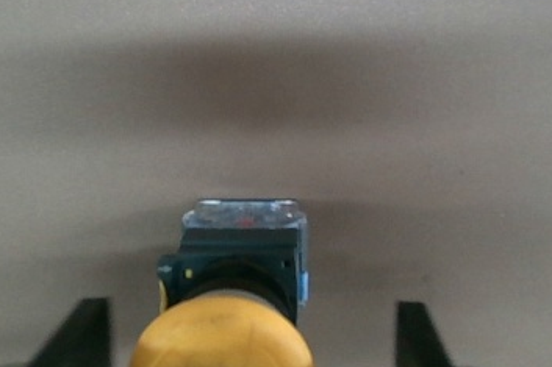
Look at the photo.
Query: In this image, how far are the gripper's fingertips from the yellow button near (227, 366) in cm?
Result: 4 centimetres
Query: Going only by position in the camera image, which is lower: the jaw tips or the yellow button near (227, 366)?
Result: the yellow button near (227, 366)
